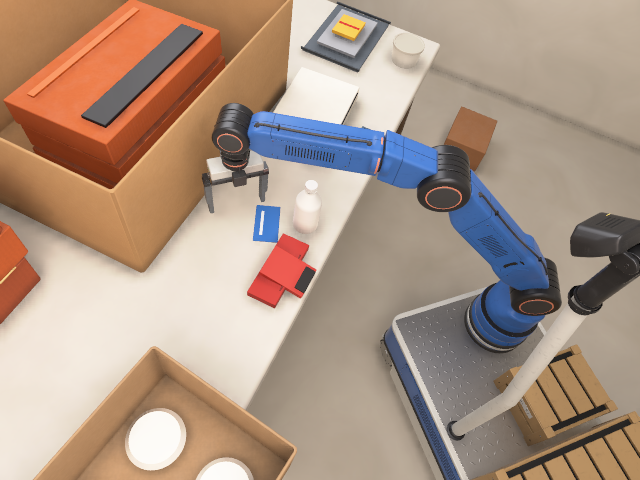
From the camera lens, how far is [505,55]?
2.688 metres

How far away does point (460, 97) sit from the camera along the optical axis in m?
2.827

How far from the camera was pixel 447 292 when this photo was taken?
2148mm

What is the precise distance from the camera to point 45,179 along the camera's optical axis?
106.6cm

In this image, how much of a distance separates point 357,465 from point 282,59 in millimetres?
1375

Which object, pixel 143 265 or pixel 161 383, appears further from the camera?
pixel 143 265

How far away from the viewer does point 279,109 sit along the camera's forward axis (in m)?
1.551

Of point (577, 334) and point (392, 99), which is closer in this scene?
point (392, 99)

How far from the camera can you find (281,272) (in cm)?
127.7

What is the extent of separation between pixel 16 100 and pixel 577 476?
68.75 inches

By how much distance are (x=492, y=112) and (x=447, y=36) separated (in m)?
0.486

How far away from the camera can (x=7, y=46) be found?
4.382 feet

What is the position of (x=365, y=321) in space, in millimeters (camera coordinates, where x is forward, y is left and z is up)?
(2031, -185, -332)

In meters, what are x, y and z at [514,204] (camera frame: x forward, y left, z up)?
(2.455, -0.956, 0.175)

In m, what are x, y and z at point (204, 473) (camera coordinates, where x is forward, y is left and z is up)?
(1.014, 0.235, -0.474)

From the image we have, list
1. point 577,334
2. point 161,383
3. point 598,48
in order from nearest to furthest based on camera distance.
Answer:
point 161,383 < point 577,334 < point 598,48

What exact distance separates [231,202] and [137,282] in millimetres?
338

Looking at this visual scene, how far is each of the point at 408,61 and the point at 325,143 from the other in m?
0.892

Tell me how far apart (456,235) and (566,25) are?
118.5 cm

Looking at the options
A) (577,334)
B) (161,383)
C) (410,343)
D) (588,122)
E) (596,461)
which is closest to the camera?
(161,383)

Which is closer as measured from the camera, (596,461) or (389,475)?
(596,461)

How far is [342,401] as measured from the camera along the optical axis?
1850 millimetres

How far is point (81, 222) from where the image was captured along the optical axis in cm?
116.9
